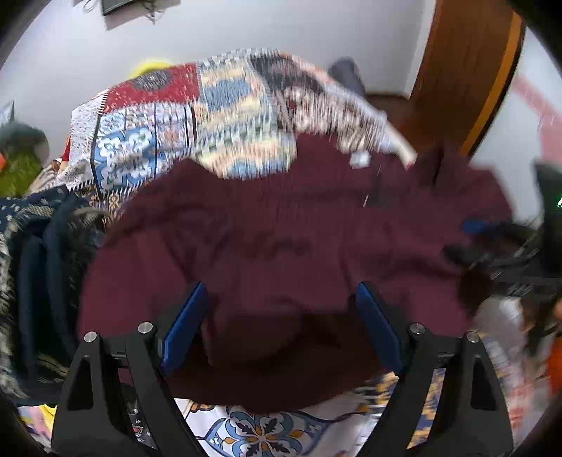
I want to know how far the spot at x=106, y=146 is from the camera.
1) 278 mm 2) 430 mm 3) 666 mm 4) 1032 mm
1
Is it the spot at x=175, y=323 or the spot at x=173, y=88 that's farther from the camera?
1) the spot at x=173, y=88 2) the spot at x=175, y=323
1
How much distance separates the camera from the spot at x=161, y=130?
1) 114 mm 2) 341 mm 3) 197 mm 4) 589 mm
2
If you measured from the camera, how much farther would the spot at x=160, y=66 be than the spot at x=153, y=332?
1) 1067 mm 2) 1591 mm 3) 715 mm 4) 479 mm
3
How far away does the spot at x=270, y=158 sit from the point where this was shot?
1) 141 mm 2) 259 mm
2
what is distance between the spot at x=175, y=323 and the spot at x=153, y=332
10 mm
